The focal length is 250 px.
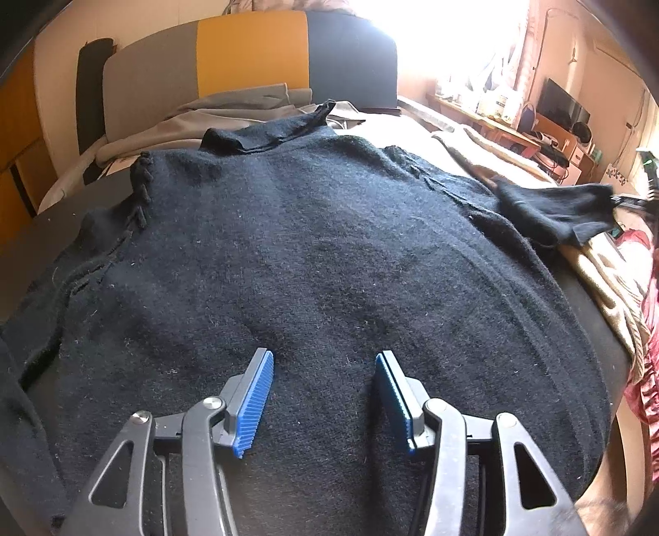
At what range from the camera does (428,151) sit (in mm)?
362

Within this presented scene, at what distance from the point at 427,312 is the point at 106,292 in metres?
0.217

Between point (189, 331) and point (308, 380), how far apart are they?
0.070 m

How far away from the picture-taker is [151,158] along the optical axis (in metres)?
0.191

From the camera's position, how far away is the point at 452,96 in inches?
36.00

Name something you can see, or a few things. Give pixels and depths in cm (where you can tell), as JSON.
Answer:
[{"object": "beige garment", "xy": [593, 264]}, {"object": "black knitted sweater", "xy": [313, 256], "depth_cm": 16.5}]

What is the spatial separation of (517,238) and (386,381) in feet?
0.644

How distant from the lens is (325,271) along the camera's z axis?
0.158m

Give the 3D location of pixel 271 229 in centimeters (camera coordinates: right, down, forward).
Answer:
(-3.8, -4.2, 17.9)

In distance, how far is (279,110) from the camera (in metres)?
0.624

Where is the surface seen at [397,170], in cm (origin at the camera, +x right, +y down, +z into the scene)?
(8.2, -13.0, 25.3)

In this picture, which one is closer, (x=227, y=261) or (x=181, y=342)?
(x=181, y=342)

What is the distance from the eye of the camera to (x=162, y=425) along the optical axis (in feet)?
0.210

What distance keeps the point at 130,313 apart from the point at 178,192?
12.9 cm

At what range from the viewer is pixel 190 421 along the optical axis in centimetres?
6.3

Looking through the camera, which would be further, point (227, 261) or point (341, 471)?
point (227, 261)

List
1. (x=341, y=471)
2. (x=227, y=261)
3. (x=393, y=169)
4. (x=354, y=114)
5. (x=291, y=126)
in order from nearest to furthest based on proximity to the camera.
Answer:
(x=341, y=471), (x=227, y=261), (x=393, y=169), (x=291, y=126), (x=354, y=114)

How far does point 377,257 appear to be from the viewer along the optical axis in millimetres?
167
